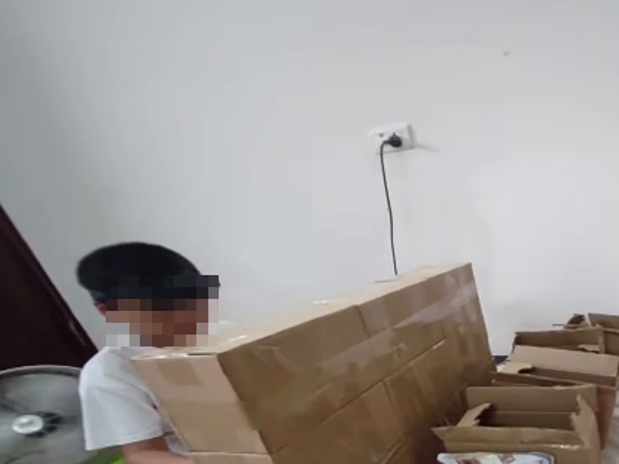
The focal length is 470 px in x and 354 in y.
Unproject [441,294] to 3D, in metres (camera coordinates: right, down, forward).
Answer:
(0.208, 0.124, 0.797)

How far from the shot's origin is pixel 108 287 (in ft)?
4.144

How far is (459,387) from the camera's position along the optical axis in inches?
30.91

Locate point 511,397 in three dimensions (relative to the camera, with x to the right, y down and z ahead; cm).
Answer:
(27.8, 31.0, 61.9)

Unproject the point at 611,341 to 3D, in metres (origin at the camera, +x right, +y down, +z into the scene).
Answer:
(0.632, 0.277, 0.866)

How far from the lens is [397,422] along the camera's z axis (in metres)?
0.610

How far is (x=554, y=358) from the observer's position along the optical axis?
78.4 centimetres

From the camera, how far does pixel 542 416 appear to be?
0.594 meters

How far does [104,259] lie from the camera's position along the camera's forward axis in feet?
3.987

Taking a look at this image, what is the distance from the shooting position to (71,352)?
282.0 centimetres

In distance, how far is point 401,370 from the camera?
660 mm

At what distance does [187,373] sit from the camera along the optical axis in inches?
19.11
